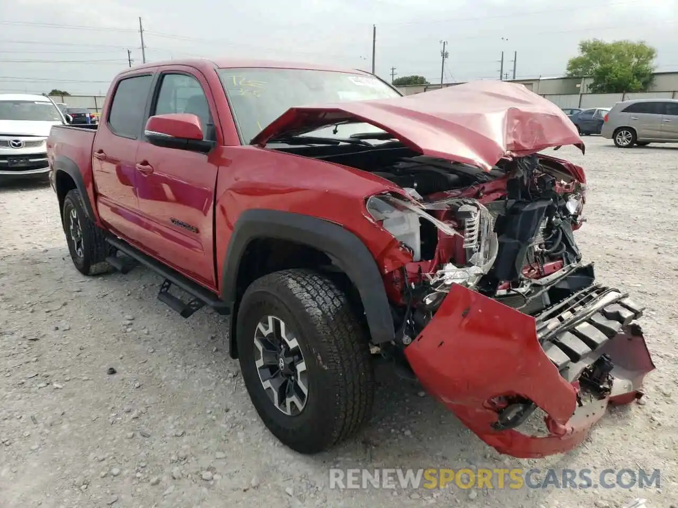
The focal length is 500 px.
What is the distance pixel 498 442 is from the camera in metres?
2.02

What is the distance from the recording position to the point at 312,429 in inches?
91.0

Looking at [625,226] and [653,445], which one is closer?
[653,445]

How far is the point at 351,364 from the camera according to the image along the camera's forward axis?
7.16 feet

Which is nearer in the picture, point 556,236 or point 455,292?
point 455,292

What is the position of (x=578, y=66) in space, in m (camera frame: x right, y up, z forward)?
(31.63, 24.78, 65.38)

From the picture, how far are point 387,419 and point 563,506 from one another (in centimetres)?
93

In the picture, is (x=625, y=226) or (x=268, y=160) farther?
(x=625, y=226)

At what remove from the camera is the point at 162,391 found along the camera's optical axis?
9.93 feet

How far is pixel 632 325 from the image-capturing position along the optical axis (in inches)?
108

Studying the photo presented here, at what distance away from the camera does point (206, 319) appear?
397 centimetres

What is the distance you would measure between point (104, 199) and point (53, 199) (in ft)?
18.0

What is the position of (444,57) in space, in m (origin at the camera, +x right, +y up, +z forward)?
(13.85, 25.85, 65.25)

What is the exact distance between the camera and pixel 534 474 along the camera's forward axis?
7.73ft

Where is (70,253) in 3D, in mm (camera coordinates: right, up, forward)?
(-2822, 8, 5211)

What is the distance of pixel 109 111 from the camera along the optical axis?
431 centimetres

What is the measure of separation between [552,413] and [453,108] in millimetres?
1466

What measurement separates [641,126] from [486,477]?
17401 millimetres

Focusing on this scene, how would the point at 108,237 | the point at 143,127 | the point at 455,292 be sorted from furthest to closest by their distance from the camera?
the point at 108,237 → the point at 143,127 → the point at 455,292

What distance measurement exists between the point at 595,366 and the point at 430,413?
903mm

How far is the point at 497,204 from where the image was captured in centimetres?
264

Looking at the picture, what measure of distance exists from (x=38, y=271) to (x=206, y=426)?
3492 mm

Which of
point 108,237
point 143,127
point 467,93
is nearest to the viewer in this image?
point 467,93
